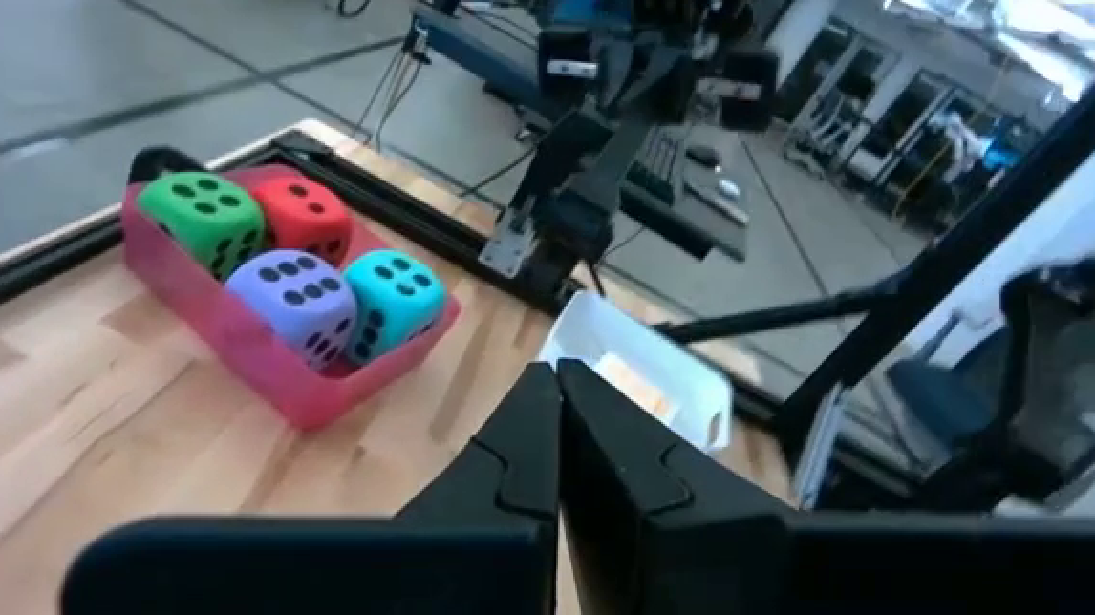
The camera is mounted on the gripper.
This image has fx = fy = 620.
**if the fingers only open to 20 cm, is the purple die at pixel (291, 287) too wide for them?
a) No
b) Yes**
a) No

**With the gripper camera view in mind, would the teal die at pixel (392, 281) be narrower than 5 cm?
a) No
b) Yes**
a) No

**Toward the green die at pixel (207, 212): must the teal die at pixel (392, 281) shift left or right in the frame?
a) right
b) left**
b) left

